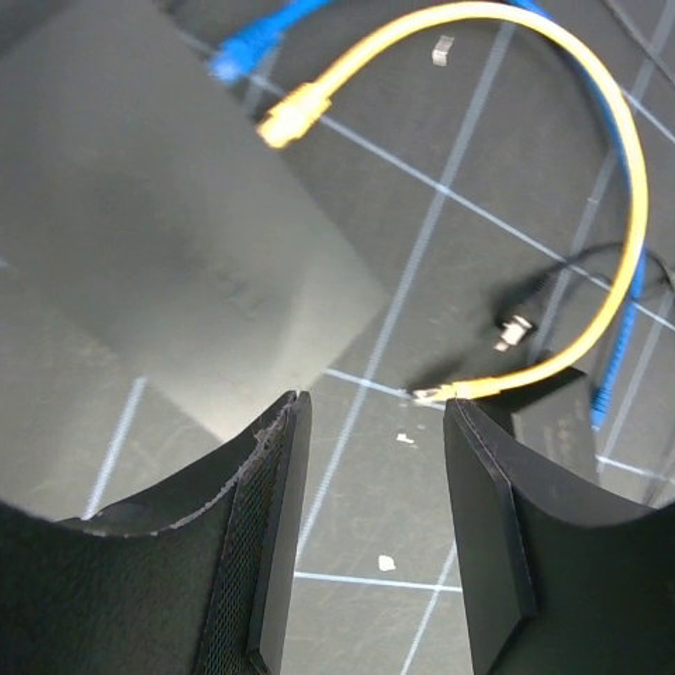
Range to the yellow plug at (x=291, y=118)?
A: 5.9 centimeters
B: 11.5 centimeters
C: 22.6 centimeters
C
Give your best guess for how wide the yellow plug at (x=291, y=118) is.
1.5 centimeters.
